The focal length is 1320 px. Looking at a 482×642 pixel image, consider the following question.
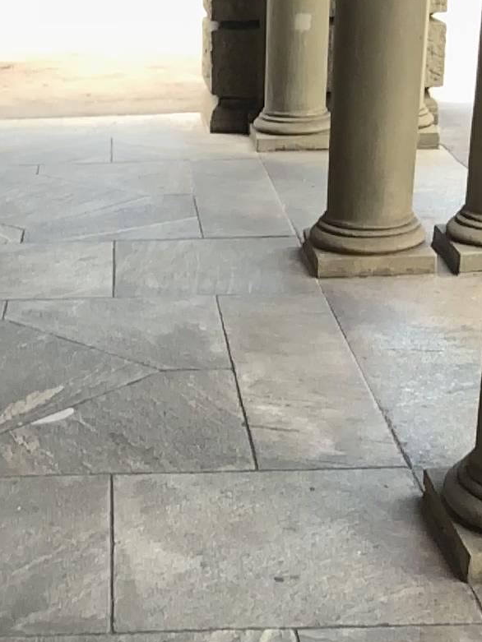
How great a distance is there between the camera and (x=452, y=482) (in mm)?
3794

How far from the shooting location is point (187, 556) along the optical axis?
3824 mm

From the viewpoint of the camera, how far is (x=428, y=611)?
3548 millimetres

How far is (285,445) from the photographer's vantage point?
4.60 metres

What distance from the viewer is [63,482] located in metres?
4.29
